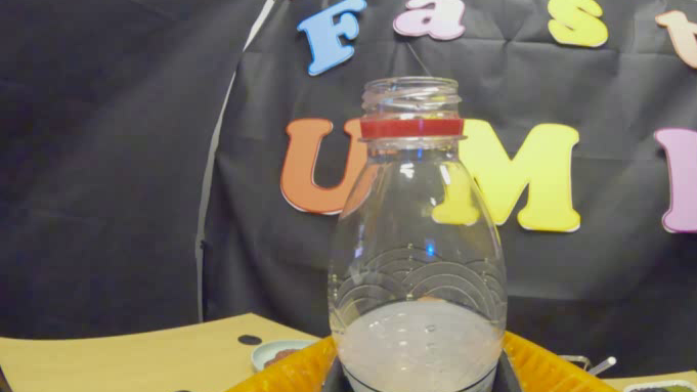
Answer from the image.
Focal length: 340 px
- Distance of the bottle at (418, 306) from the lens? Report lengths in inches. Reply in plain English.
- In camera coordinates, the bottle at (418, 306) has a depth of 3.4 in.
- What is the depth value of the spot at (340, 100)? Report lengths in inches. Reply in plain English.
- The spot at (340, 100) is at a depth of 38.4 in.
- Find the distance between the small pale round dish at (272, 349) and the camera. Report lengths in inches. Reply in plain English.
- In this image, the depth of the small pale round dish at (272, 349) is roughly 23.3 in.
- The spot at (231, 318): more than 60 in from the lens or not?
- No
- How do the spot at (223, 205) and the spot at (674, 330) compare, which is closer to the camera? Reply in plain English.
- In this photo, of the spot at (223, 205) and the spot at (674, 330), the one closer to the camera is the spot at (674, 330).
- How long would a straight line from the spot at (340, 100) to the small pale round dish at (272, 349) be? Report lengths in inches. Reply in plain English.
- The distance from the spot at (340, 100) to the small pale round dish at (272, 349) is 30.8 in.
